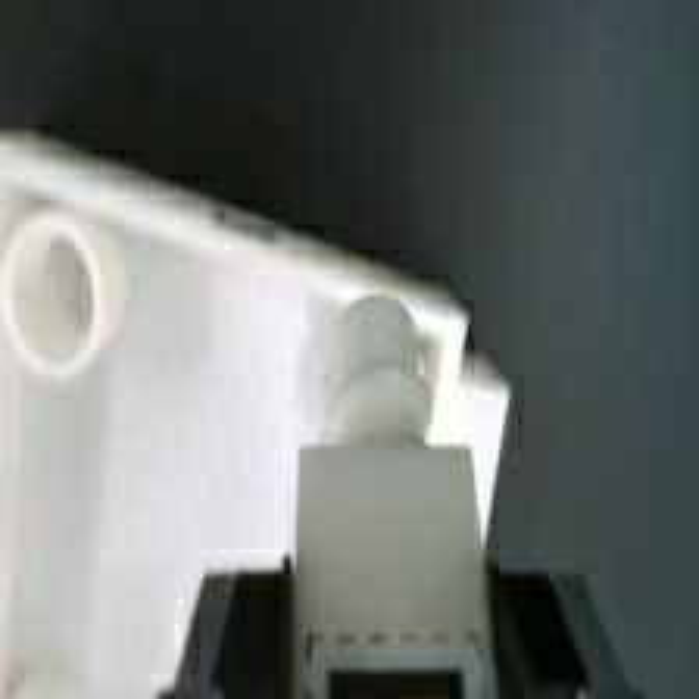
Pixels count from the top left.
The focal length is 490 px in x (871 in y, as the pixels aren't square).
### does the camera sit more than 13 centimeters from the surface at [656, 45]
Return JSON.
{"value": true}

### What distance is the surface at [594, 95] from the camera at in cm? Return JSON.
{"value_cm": 20.4}

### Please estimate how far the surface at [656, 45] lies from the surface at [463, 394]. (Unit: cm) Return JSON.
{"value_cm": 11.7}

